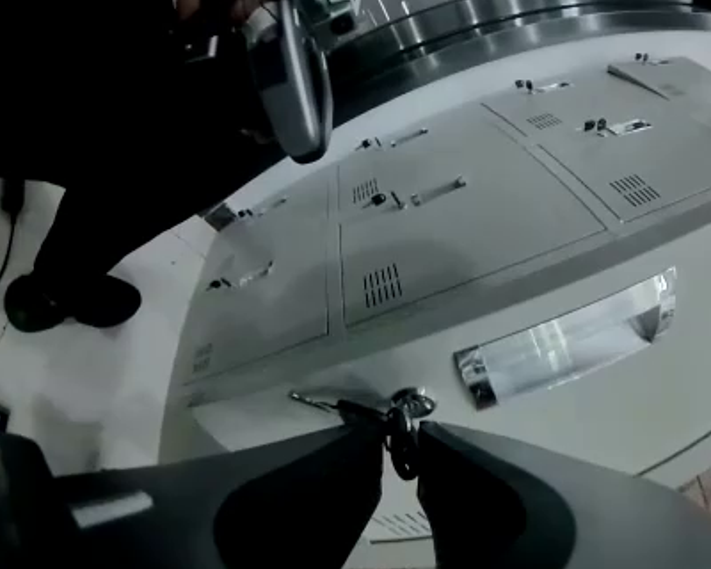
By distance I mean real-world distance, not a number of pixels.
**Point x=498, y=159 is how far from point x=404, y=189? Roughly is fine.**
About 21 centimeters

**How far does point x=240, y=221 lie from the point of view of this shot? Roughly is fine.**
About 92 centimeters

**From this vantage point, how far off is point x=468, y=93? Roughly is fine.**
About 65 centimeters

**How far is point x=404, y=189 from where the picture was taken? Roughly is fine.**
About 56 centimeters

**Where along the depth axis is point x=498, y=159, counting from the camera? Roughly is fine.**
About 47 centimeters

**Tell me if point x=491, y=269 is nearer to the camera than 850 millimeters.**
Yes

